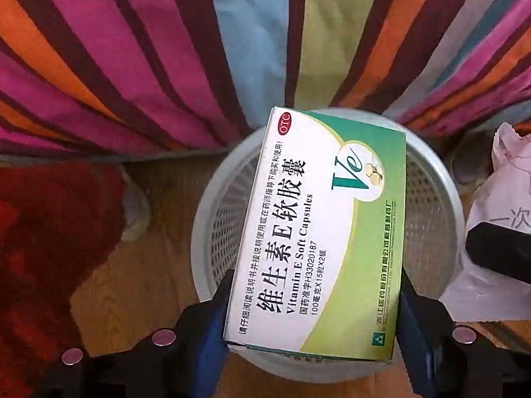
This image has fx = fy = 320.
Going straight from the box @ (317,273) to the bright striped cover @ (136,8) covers 12.0 cm.
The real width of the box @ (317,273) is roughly 5.1 cm.
